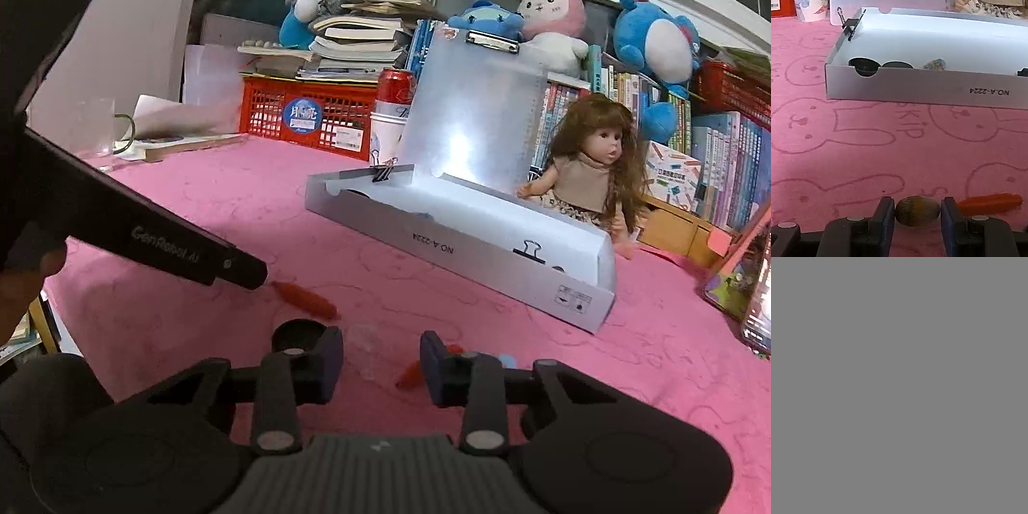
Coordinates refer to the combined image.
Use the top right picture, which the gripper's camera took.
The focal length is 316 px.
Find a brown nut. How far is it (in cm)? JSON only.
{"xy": [917, 210], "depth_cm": 16.8}
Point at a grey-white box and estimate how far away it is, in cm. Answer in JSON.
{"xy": [964, 92], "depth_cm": 27.9}
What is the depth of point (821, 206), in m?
0.180
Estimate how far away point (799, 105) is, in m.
0.270
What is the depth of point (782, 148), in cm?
22.0
